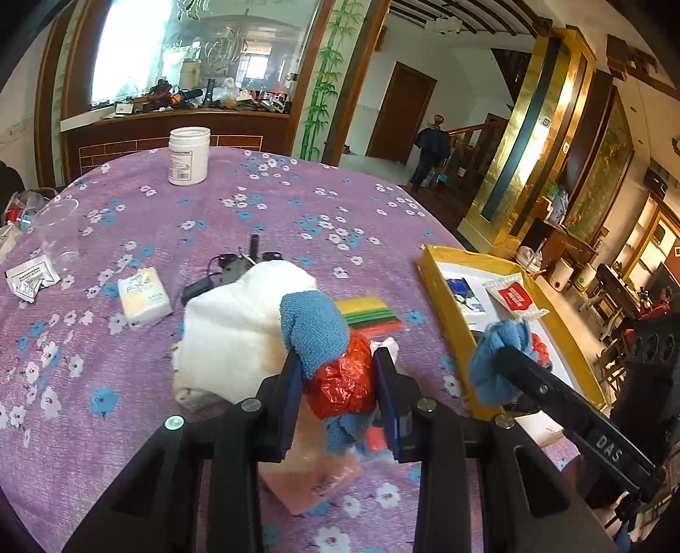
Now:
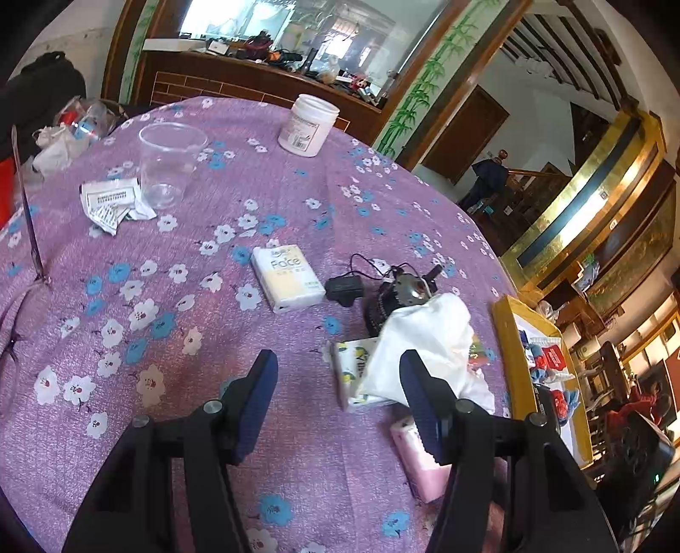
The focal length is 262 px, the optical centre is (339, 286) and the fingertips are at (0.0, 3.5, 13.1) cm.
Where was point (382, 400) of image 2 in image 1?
[206, 394]
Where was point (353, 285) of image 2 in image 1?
[202, 286]
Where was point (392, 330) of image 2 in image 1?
[194, 317]
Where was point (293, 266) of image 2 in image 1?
[143, 285]
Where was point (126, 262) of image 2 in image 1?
[41, 320]
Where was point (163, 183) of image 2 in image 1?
[65, 251]
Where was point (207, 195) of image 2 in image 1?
[98, 249]
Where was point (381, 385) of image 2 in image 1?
[197, 377]
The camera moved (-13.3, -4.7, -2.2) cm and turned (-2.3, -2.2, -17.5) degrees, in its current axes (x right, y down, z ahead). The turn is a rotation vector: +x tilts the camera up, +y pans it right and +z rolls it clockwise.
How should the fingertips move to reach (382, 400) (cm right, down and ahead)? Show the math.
In image 1: (206, 394)
Lens distortion: too large to triangulate
Depth by eye ≈ 17.9 cm
Right of the camera ≈ 3.2 cm
Down from the camera ≈ 8.5 cm
From the fingertips = (right, down, depth) - fingertips = (3.2, 8.5, 17.9) - (0.0, 3.5, 13.1) = (3.2, 5.0, 4.8) cm
Is that point where the fingertips would close? no
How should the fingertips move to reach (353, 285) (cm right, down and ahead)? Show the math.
In image 1: (202, 286)
Lens distortion: too large to triangulate
Depth by eye ≈ 25.6 cm
Right of the camera = (x - centre x) · depth / focal length = (353 - 339) · 25.6 / 262 = 1.4 cm
Down from the camera = (y - centre y) · depth / focal length = (285 - 286) · 25.6 / 262 = -0.1 cm
From the fingertips = (right, down, depth) - fingertips = (1.4, -0.1, 25.6) - (0.0, 3.5, 13.1) = (1.4, -3.6, 12.5) cm
Is that point where the fingertips would close? no
